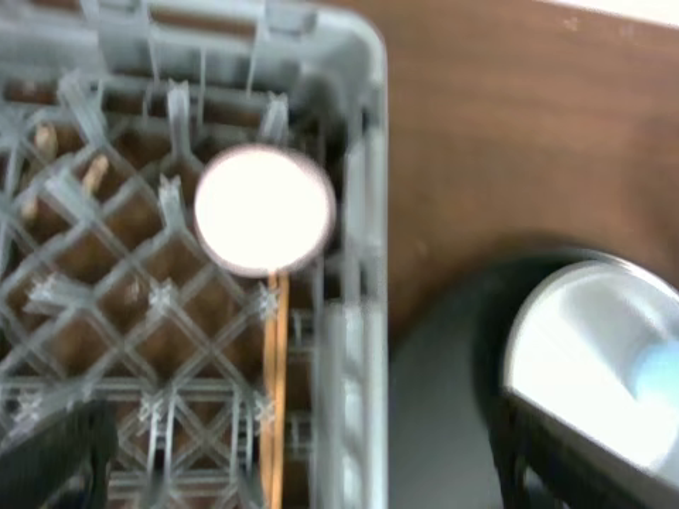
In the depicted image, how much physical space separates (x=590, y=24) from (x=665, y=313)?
0.907ft

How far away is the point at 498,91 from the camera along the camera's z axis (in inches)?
16.19

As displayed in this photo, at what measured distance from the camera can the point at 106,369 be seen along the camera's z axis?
0.906ft

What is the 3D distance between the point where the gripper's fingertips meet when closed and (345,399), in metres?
0.17

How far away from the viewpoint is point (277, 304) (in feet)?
0.98

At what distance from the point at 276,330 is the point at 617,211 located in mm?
326

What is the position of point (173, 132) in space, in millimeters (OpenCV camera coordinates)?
(-106, -78, 284)

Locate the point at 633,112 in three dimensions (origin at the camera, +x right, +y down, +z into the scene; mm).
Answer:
(275, -134, 450)

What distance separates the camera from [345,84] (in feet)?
0.96

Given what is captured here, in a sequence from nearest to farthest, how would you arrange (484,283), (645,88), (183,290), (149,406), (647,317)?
(149,406)
(183,290)
(484,283)
(647,317)
(645,88)

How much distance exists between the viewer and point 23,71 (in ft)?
0.95

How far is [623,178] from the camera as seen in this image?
433 millimetres

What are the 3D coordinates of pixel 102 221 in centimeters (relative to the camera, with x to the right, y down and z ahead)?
(-15.6, -2.2, 29.2)

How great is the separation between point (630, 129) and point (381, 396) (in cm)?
37.9

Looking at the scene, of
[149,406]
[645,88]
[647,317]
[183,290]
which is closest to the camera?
[149,406]

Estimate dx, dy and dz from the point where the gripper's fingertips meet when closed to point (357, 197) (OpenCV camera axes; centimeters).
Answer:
(1.8, -6.8, 17.8)

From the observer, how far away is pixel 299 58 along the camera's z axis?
0.29 m

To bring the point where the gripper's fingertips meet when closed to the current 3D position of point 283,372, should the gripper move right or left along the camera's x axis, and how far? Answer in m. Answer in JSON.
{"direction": "left", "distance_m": 0.028}

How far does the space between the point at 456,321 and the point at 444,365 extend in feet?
0.11

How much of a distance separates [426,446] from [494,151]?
0.24m

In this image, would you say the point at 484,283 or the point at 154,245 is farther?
the point at 484,283

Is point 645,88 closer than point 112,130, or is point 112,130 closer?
point 112,130

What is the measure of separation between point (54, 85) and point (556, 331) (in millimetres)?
415

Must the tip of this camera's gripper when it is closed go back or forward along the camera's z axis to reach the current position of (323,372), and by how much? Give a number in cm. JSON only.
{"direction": "forward", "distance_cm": 19.8}

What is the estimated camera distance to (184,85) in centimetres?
31.6

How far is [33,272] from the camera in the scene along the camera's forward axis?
10.83 inches

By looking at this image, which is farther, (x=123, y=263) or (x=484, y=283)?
(x=484, y=283)
